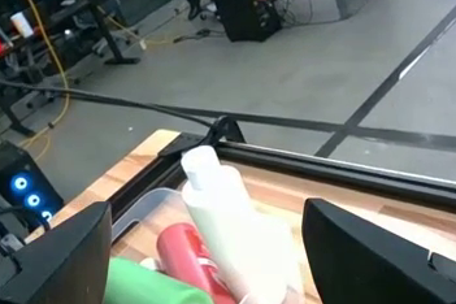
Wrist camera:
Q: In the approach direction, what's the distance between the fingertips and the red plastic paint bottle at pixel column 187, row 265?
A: 24.1 centimeters
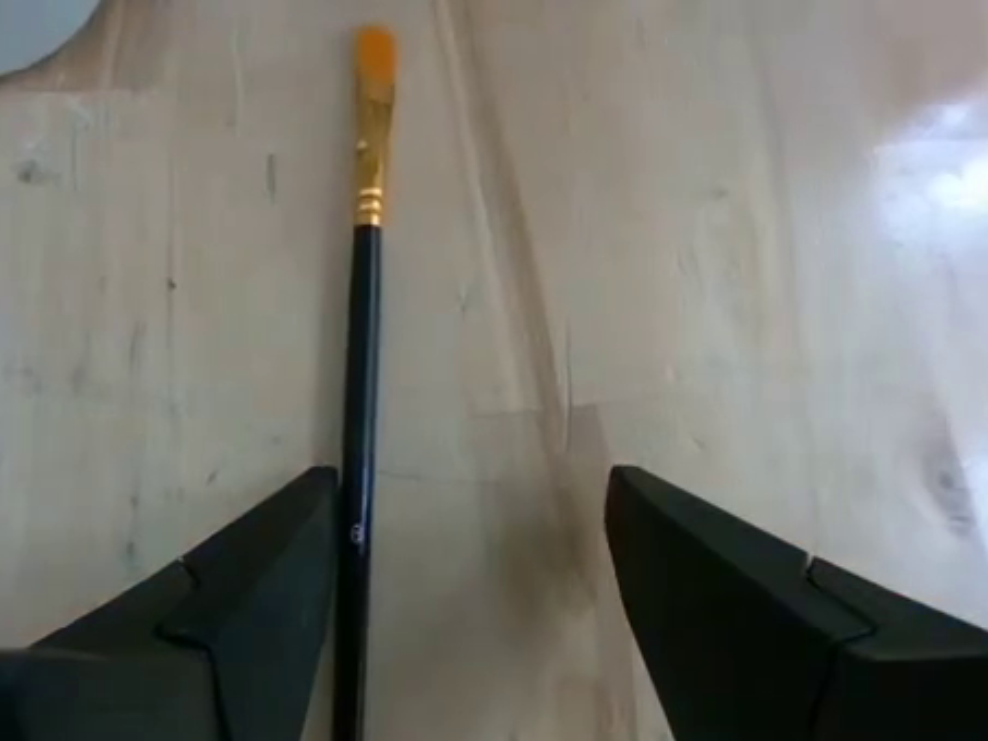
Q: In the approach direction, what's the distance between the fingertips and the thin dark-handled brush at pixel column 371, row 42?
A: 2.9 centimeters
